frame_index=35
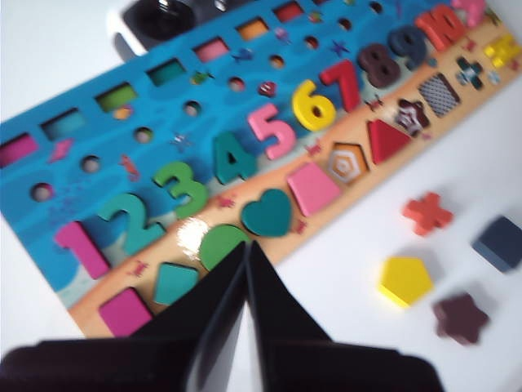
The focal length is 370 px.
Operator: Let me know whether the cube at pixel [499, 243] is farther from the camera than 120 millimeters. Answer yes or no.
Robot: yes
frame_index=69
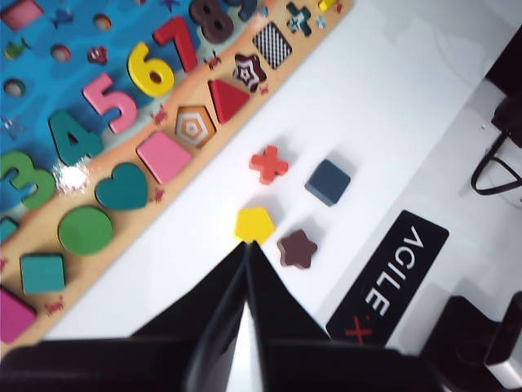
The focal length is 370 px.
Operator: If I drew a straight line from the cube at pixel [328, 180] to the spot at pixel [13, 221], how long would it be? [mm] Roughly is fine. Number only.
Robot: 229
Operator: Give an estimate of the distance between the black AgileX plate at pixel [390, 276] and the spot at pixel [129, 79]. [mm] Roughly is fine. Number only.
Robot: 271
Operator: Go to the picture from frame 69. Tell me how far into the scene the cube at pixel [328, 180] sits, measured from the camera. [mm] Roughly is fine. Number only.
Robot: 316
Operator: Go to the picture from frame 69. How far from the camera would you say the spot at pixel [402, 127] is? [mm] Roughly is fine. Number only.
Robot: 367
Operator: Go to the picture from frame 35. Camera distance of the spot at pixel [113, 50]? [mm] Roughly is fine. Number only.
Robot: 273
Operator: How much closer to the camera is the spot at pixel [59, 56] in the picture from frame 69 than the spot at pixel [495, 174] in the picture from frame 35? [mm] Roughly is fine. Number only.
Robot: 38
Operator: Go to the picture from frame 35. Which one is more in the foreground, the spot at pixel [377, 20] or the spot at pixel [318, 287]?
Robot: spot at pixel [318, 287]
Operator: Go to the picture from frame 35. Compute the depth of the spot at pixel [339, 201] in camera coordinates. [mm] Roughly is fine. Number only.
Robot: 261
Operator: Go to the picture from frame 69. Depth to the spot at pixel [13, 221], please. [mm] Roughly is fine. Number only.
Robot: 232
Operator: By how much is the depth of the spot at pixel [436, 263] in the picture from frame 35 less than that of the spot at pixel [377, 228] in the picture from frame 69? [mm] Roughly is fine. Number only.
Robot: 85
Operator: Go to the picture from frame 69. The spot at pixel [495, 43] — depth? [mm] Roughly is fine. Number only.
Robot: 439
